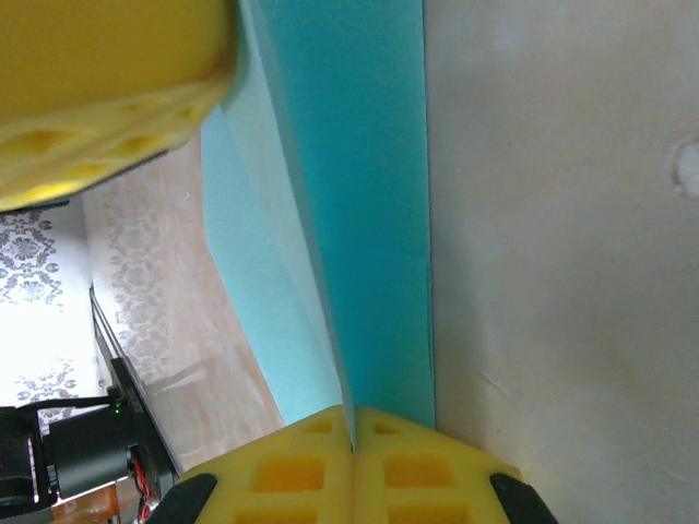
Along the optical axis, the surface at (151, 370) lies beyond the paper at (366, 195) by 23.8 centimetres.
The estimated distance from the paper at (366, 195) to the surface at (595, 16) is 4.5 centimetres.
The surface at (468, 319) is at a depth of 7.3 centimetres.
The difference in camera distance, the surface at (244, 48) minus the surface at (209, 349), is -13.2 centimetres.
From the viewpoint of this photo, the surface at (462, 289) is 7.3 centimetres away.
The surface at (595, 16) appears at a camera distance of 5.1 centimetres.
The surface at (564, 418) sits 6.1 centimetres from the camera.
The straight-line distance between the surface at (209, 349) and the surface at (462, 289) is 15.0 centimetres.
